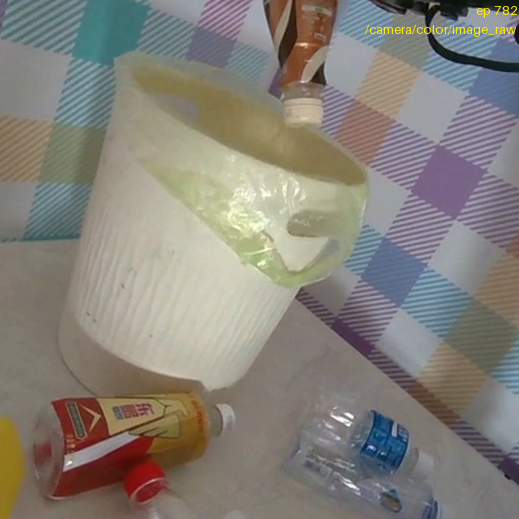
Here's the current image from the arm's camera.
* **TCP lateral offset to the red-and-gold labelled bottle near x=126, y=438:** left 12 centimeters
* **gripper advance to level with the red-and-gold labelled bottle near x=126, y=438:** 24 centimeters
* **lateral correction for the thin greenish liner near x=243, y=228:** left
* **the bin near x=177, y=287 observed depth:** 44 centimeters
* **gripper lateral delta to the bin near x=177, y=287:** left 8 centimeters
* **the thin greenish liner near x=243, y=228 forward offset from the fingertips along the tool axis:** 31 centimeters
